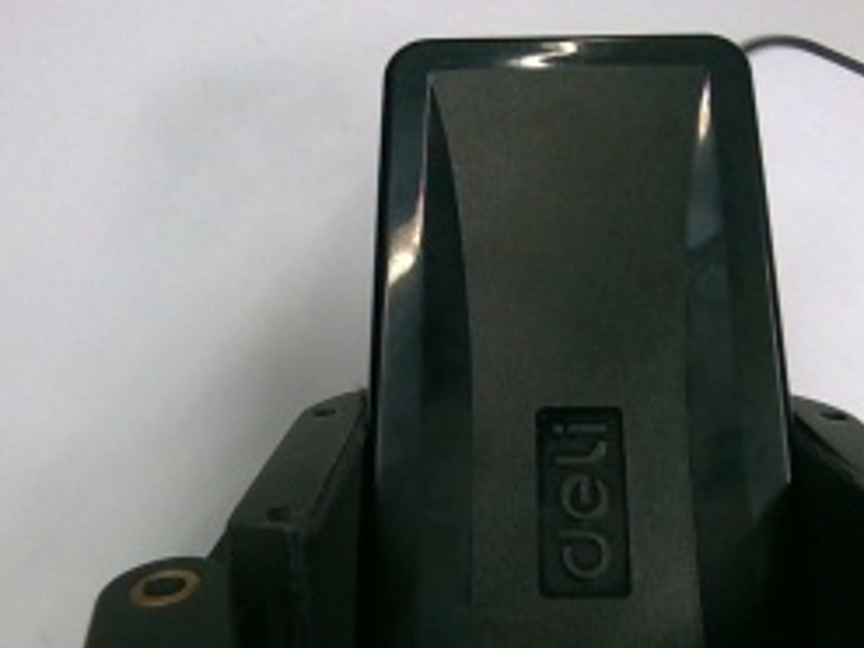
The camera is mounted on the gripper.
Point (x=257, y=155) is zero centimetres above the table.
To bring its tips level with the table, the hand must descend five centimetres.
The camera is fifteen centimetres above the table.
